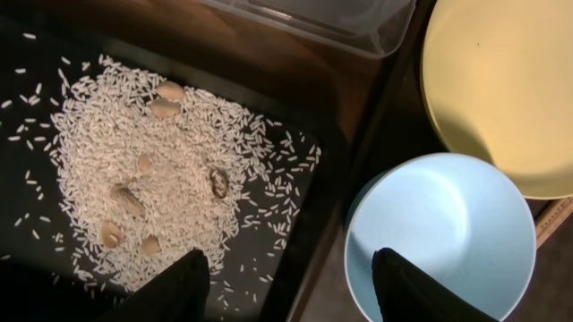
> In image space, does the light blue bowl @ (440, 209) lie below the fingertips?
No.
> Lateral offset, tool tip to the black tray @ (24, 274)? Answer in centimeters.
Left by 18.5 cm.
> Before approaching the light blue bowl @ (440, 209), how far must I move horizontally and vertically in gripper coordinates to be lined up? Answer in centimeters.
Right by 11.5 cm, down by 5.6 cm.
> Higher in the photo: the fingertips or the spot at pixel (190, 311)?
The fingertips.
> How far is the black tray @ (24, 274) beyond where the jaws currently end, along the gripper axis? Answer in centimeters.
7.6 cm.
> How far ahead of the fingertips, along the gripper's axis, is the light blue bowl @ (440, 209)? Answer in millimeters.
109 mm.
